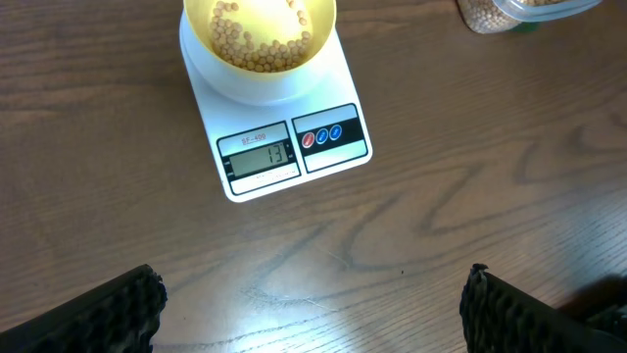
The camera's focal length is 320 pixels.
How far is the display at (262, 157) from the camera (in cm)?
30.2
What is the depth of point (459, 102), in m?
0.373
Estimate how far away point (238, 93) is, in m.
0.280
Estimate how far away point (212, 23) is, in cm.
27.7
